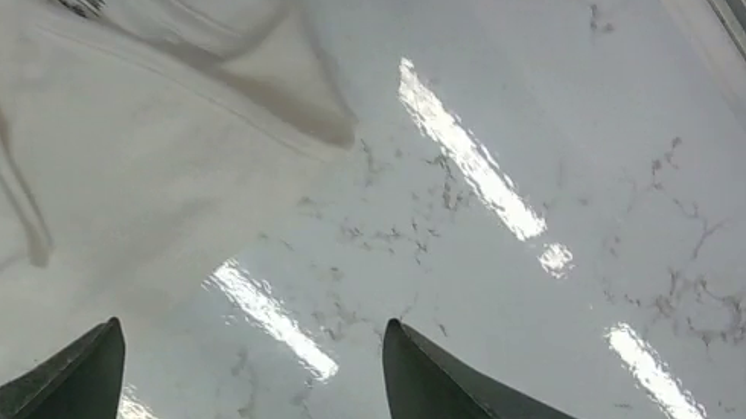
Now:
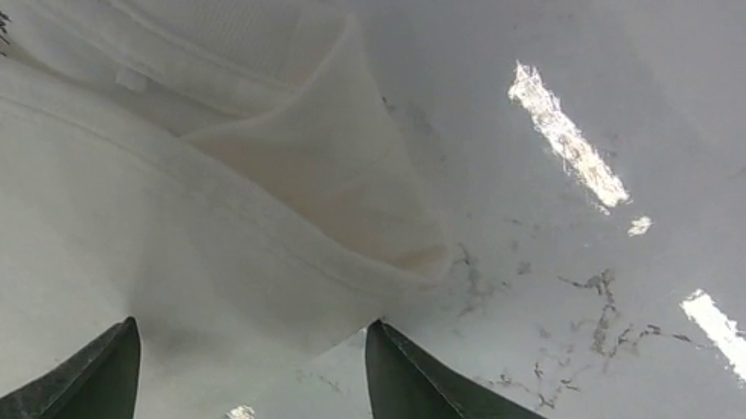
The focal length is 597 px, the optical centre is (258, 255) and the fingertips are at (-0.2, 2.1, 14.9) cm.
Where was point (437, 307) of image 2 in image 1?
[351, 181]
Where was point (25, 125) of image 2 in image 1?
[105, 65]
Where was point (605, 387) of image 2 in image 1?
[454, 233]
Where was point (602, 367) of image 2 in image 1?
[450, 219]
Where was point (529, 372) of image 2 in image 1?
[408, 226]
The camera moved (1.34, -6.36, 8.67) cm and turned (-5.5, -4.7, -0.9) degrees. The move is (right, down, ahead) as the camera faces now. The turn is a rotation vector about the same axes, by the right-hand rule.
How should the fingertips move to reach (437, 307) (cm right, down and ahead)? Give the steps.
Same point in image 1: (351, 181)
Lens distortion: small
Corrected for the turn = (351, 181) rotated by (5.5, 4.7, 0.9) degrees = (406, 122)
Parallax in y = 122 - 307 = -185 px
Pixels from centre = 122 - 255 = -133 px
Depth = (focal length * move down - pixels from centre * move ahead) / parallax = (597 * (-6.36) - (-133) * 8.67) / (-185) = (-3796.92 - (-1153.11)) / (-185) = -2643.81 / (-185) = 14.3 cm
Right of the camera = (x - centre x) * depth / focal length = (437 - 258) * 14.3 / 597 = 4.3 cm
Down from the camera = (y - centre y) * depth / focal length = (307 - 255) * 14.3 / 597 = 1.2 cm
Offset = (right, down, depth) - fingertips = (4.3, 1.2, 14.3) - (-0.2, 2.1, 14.9) = (4.5, -0.9, -0.6) cm
Would closing now pinch that exact spot? maybe
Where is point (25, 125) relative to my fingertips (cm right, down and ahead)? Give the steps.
Same point in image 1: (105, 65)
Lens distortion: small
Corrected for the turn = (105, 65) rotated by (5.5, 4.7, 0.9) degrees = (155, 2)
Parallax in x = 155 - 25 = 130 px
Pixels from centre = 155 - 258 = -103 px
Depth = (focal length * move right - pixels from centre * move ahead) / parallax = (597 * 1.34 - (-103) * 8.67) / 130 = (799.98 - (-893.01)) / 130 = 1692.99 / 130 = 13.0 cm
Right of the camera = (x - centre x) * depth / focal length = (25 - 258) * 13.0 / 597 = -5.1 cm
Down from the camera = (y - centre y) * depth / focal length = (125 - 255) * 13.0 / 597 = -2.8 cm
Offset = (right, down, depth) - fingertips = (-5.1, -2.8, 13.0) - (-0.2, 2.1, 14.9) = (-4.9, -4.9, -1.9) cm
Would closing now pinch that exact spot? no
